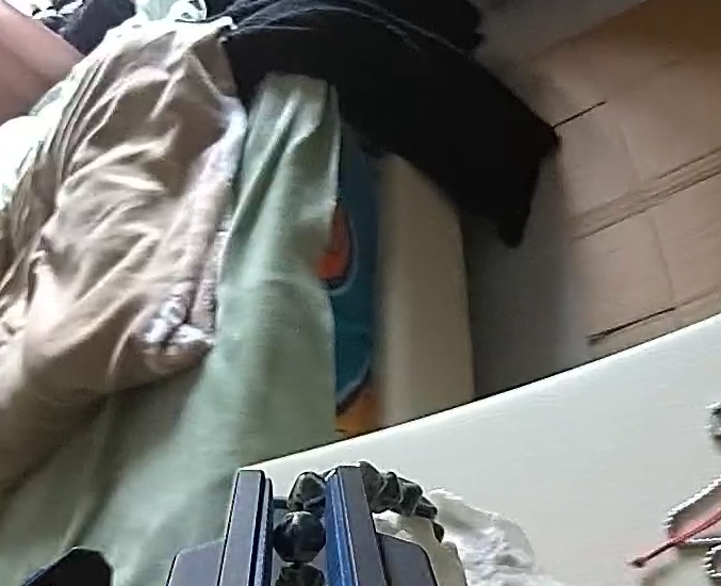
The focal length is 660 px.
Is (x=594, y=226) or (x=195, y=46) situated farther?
(x=594, y=226)

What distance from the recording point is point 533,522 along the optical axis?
0.25 meters

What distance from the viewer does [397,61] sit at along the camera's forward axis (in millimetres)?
828

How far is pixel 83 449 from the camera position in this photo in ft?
1.73

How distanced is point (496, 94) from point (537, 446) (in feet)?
2.71

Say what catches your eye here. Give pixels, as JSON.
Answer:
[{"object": "beaded chain", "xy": [300, 535]}]

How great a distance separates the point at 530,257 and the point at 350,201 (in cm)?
35.7

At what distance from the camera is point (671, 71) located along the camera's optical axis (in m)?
0.97

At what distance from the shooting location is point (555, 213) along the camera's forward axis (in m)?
0.98

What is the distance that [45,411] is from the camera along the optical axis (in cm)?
53.4

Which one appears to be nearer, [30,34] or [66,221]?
[66,221]

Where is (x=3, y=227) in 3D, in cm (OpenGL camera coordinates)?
(-61.1, 12.0, -101.0)

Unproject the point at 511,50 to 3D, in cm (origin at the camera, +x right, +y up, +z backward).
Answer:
(33.0, 51.6, -131.3)

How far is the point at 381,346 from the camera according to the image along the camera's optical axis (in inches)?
25.54

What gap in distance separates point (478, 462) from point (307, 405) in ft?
0.74

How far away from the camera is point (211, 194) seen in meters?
0.62

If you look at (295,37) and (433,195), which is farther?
(433,195)

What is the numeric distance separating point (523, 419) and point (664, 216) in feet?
2.21
